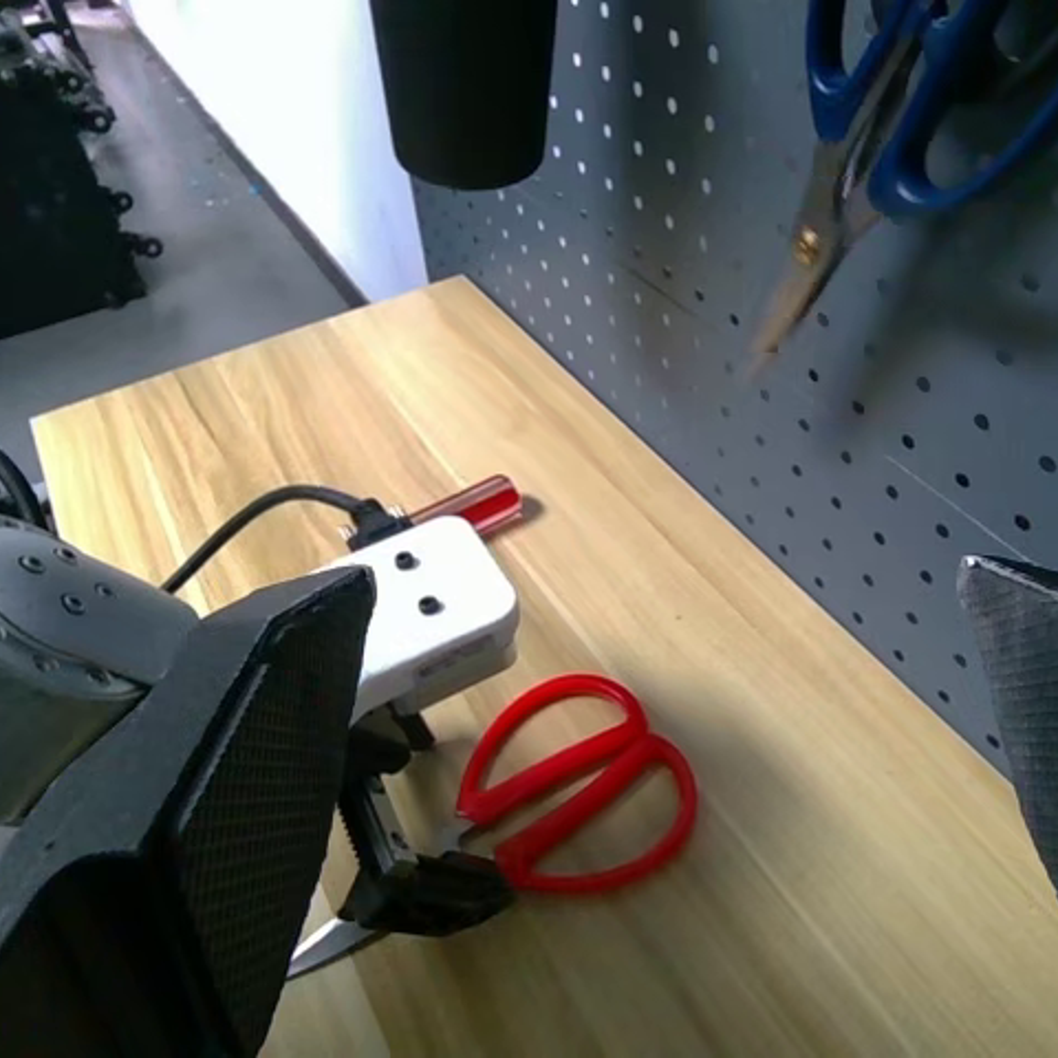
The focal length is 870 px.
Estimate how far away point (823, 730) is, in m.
0.340
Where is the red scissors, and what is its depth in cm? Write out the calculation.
Pixel: (629, 748)
Opposite edges: (486, 733), (673, 854)
Size in pixels = √((673 - 486)² + (854 - 733)²) = 223 px
Physical size ≈ 8.8 cm
Distance from the camera = focal length × physical size / size in pixels = 870 × 8.8 / 223 = 34.3 cm
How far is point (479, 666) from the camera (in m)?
0.248
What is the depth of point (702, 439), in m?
0.440
